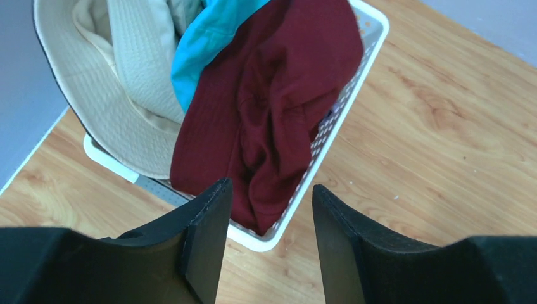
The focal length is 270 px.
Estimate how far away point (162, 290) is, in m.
0.06
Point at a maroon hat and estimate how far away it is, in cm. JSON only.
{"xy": [275, 78], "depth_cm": 22.2}
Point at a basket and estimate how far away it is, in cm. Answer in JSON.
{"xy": [372, 19], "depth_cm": 31.0}
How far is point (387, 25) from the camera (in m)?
0.31
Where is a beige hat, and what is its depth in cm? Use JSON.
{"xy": [113, 75], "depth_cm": 24.5}
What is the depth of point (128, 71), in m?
0.25
